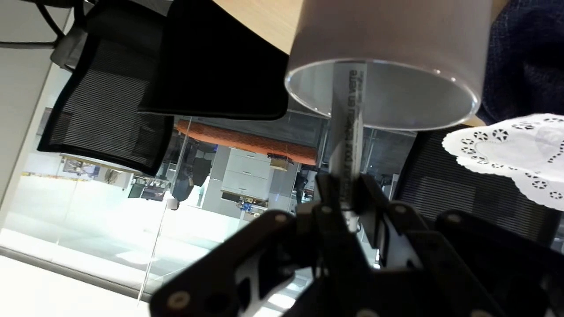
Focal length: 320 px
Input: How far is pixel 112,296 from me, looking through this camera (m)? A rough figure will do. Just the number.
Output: 3.4
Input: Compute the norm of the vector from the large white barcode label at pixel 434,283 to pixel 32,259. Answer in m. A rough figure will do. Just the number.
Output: large white barcode label not found
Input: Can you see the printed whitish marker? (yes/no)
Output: yes
